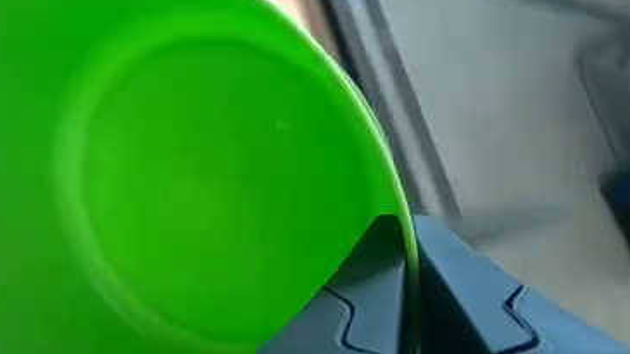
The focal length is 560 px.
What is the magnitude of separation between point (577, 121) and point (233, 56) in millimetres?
2770

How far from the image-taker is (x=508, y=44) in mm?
2481

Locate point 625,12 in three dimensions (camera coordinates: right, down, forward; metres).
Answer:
(2.154, -1.136, 3.646)

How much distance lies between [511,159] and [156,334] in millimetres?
2147

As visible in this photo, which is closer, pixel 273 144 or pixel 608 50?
pixel 273 144

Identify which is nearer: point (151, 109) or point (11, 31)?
point (11, 31)

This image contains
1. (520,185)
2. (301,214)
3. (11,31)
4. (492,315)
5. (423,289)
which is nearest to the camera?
(492,315)

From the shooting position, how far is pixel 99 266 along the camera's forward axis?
153mm

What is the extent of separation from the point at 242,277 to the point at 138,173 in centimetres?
3.8

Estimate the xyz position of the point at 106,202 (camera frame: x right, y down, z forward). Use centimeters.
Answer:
(-5.4, 0.7, 15.2)

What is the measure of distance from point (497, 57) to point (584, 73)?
0.781 metres

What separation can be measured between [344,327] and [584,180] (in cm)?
263.4

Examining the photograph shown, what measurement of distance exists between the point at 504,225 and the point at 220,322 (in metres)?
1.939

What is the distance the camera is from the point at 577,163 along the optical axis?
2.422 meters

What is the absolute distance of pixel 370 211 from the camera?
0.430ft

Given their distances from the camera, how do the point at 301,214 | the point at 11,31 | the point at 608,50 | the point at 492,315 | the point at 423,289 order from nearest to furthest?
the point at 492,315
the point at 423,289
the point at 11,31
the point at 301,214
the point at 608,50

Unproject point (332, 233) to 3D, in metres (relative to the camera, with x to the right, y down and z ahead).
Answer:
(0.005, 0.014, 0.139)

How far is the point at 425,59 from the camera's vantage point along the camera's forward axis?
206.6cm

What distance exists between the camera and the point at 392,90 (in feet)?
6.191

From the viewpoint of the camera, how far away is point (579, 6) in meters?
3.178

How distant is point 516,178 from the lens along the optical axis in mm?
2107

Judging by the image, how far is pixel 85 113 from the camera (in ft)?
0.475

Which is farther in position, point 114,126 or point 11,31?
point 114,126
